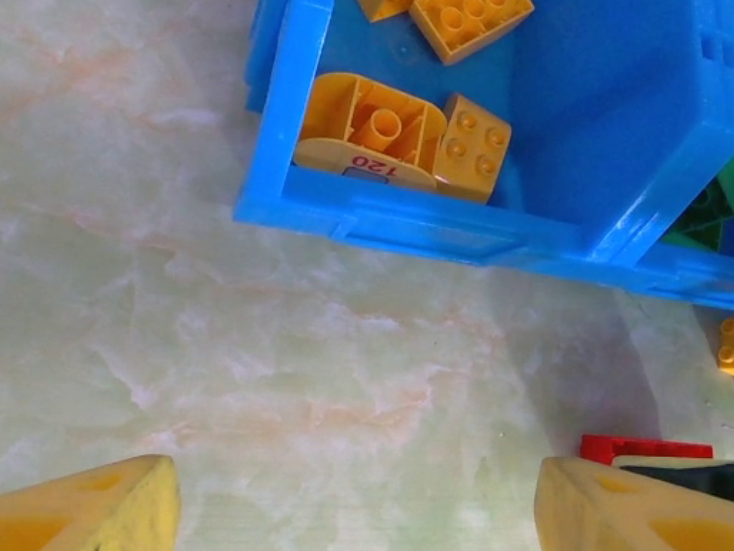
Operator: To reach the yellow lego at (469, 13) in this image, which way should the orange lego at (474, 144) go vertically?
Robot: up
Operator: Looking at this photo, which direction (right or left) should the gripper shift to line up with the yellow lego at (469, 13)?
Robot: right
Operator: If we want the gripper closer to the orange lego at (474, 144), do we nudge it right or left?
Robot: right
Operator: If the gripper travels 40 cm the way it's pointing, do its fingertips stop short of the point level with the yellow lego at (469, 13)?
Robot: no
